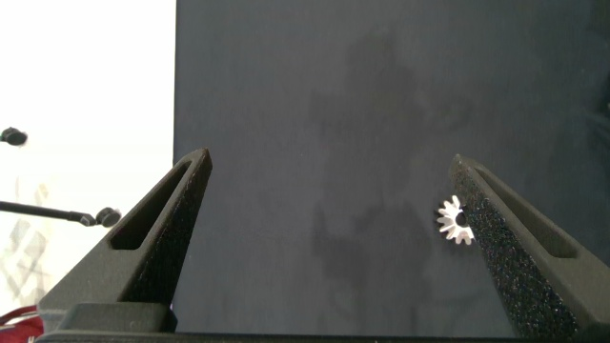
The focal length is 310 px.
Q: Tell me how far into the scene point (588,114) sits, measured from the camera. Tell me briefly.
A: About 324 millimetres.
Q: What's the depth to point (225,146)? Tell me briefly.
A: About 420 millimetres.
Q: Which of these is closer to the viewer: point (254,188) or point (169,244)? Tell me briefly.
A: That would be point (169,244).
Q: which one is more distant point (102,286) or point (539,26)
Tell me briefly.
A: Point (539,26) is more distant.
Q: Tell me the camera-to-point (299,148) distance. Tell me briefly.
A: I'd estimate 396 millimetres.
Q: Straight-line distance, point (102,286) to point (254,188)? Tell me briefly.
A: roughly 340 millimetres
